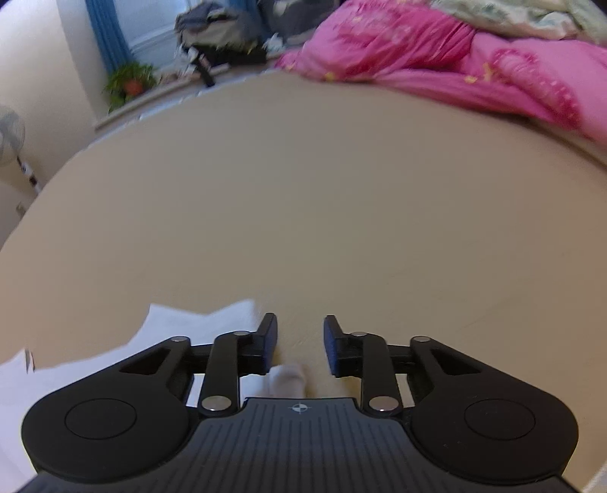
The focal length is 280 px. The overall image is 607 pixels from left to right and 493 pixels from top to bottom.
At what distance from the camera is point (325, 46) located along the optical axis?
775mm

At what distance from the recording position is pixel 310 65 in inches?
33.52

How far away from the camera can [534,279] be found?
211 mm

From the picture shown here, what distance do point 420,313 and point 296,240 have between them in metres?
0.151

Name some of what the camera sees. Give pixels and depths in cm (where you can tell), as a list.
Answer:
- fan (9, 137)
- crumpled pink duvet (455, 64): 58.7 cm

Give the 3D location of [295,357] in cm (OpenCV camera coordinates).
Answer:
(-0.5, 7.9, 21.2)

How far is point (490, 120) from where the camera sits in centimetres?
48.9

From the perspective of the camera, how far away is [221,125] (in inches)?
26.03

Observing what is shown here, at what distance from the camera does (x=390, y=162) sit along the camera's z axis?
1.286 feet

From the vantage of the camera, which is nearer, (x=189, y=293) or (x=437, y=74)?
(x=189, y=293)

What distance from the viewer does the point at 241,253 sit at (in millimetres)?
306

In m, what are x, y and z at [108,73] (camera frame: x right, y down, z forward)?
(-1.618, -1.517, 1.599)

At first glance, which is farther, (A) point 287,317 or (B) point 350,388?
(A) point 287,317

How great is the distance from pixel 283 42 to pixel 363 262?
196.6 cm

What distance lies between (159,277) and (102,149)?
0.982 metres

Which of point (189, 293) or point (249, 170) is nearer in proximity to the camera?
point (189, 293)

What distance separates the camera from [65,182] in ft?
2.458

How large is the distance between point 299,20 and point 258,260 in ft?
6.516
